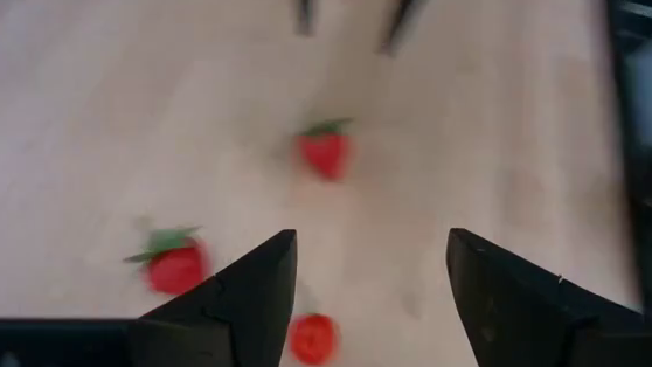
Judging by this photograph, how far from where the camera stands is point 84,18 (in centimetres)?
28.4

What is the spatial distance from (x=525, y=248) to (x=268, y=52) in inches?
9.13

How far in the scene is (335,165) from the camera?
0.780ft

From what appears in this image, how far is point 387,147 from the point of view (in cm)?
26.7

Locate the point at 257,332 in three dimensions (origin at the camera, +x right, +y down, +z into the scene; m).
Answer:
(-0.013, 0.028, 0.072)

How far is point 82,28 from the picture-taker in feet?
0.92

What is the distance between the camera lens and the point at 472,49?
1.067 feet

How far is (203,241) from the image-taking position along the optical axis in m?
0.22

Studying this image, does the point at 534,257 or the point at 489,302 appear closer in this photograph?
the point at 489,302

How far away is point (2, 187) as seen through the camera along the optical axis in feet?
0.72

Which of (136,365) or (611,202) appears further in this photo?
(611,202)

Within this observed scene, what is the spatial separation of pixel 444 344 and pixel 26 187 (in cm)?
26.0

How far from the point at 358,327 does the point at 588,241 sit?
0.568 feet

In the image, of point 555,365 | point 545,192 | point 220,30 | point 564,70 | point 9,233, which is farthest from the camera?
point 564,70

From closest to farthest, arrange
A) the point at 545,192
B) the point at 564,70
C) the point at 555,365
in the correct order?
the point at 555,365
the point at 545,192
the point at 564,70

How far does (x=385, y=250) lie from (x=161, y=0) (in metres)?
0.26

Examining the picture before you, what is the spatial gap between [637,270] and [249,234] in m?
0.26

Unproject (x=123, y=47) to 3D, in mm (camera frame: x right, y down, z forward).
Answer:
(-149, -100, 276)

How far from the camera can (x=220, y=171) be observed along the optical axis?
0.795 feet

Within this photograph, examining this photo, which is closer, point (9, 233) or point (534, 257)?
point (9, 233)

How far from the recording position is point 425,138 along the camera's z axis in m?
0.28

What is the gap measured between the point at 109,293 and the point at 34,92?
151 mm

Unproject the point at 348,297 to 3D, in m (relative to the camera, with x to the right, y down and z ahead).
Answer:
(0.013, 0.066, 0.218)
